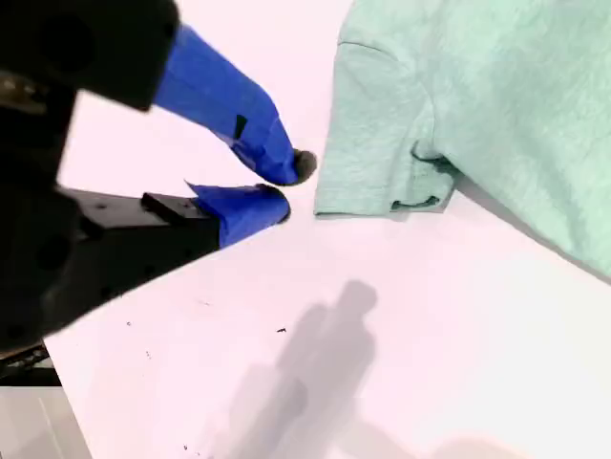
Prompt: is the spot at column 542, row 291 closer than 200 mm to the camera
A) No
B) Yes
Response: B)

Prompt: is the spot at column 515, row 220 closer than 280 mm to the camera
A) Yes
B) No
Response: A)

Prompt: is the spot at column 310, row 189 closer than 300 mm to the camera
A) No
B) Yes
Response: B)

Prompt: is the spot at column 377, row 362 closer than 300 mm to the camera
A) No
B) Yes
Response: B)

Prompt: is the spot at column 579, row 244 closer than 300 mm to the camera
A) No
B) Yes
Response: B)

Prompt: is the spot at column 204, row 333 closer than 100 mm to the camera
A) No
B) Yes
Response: A)

